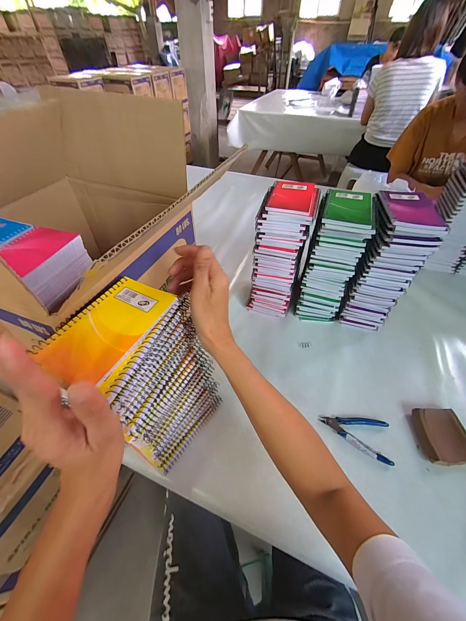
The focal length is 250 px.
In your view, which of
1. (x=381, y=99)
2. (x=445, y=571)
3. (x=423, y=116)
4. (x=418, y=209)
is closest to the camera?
(x=445, y=571)

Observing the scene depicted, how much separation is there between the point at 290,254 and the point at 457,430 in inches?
17.36

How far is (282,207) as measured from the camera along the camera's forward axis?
0.46 m

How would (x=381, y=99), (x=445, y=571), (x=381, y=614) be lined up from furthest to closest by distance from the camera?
(x=381, y=99)
(x=445, y=571)
(x=381, y=614)

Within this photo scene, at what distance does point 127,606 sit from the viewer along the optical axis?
3.058 feet

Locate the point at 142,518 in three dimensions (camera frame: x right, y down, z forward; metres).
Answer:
(-0.398, 0.912, 1.096)

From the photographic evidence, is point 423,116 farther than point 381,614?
Yes

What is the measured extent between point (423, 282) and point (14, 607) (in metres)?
1.05

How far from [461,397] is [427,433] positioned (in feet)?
0.42

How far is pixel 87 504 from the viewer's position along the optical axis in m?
0.21

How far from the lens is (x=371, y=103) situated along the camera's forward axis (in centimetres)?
177.7

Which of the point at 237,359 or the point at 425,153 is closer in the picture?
the point at 237,359

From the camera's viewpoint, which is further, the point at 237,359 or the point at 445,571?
the point at 445,571

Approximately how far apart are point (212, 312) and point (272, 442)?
6.79 inches

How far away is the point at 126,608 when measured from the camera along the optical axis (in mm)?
928

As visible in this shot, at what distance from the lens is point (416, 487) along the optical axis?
0.40 metres

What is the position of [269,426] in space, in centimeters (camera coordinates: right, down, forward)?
(4.3, 13.9, 29.8)

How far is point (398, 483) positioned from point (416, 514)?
4.0 cm

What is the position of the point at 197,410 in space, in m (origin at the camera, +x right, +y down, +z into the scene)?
(-0.062, 0.175, 0.438)

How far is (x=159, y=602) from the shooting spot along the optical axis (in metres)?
0.43

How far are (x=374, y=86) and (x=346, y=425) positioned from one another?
2.28 m

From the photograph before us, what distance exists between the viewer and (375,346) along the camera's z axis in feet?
1.94

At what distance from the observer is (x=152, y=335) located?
10.45 inches
